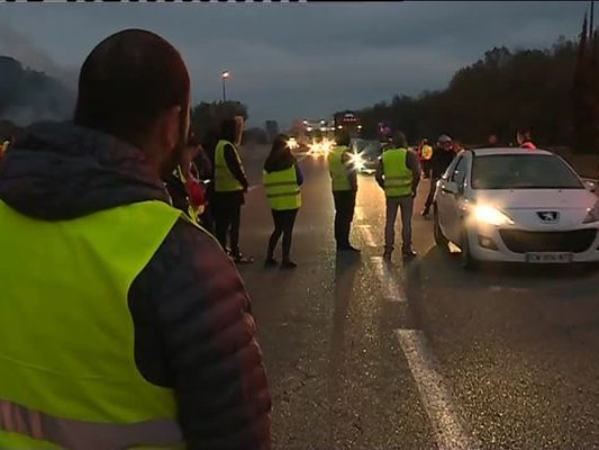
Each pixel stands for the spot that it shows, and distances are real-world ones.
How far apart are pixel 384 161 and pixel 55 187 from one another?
1130 centimetres

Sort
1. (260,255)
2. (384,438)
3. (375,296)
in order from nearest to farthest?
(384,438), (375,296), (260,255)

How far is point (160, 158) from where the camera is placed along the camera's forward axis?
177cm

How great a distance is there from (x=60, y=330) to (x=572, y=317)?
7.38m

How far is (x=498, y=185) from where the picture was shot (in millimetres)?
11633

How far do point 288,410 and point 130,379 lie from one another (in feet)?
13.4

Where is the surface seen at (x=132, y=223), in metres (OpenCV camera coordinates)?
(-0.30, 0.00, 1.58)

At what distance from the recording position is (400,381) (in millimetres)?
6177

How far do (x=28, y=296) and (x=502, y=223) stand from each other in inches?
372

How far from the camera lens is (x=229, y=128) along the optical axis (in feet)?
36.9

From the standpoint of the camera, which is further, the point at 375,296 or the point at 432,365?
the point at 375,296

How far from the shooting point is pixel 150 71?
1.67 m

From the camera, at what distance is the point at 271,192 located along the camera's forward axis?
11.4 meters

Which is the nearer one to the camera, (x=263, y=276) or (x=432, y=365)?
(x=432, y=365)

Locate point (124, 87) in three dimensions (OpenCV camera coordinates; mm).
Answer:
(-333, -262, 1672)

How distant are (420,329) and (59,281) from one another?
6468mm

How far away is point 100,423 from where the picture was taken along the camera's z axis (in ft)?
5.21

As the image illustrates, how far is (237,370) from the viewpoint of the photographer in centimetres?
158

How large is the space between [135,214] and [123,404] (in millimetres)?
342

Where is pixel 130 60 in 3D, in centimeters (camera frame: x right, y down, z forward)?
(-32, -31, 166)

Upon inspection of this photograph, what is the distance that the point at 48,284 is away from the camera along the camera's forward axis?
1.58m

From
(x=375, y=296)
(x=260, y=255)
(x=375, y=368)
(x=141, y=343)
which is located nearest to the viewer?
(x=141, y=343)

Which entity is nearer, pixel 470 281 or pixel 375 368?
pixel 375 368
